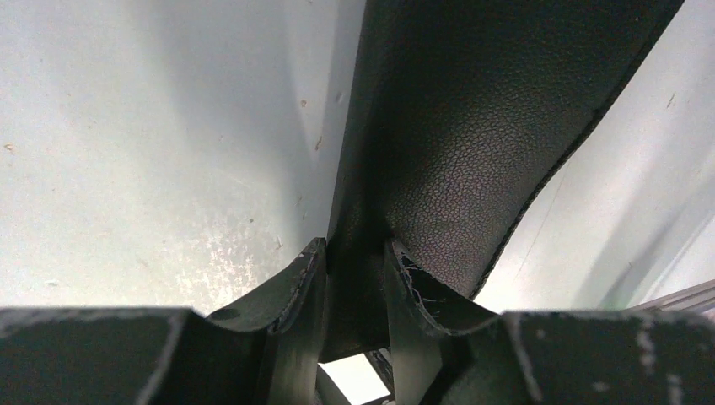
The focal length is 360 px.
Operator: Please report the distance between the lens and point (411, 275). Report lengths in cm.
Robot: Point (411, 275) is at a depth of 10.3 centimetres.
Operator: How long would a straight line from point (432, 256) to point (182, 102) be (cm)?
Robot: In the real scene, point (432, 256) and point (182, 102) are separated by 12.4 centimetres, point to point.
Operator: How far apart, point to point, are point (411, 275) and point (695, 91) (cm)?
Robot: The 3D distance between point (411, 275) and point (695, 91) comes to 23.9 centimetres.
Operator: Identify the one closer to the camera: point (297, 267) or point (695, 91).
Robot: When point (297, 267) and point (695, 91) are compared by distance to the camera, the closer is point (297, 267).
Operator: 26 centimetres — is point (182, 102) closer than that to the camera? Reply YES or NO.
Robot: YES
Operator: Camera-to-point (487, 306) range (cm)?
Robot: The scene depth at point (487, 306) is 26.8 centimetres.
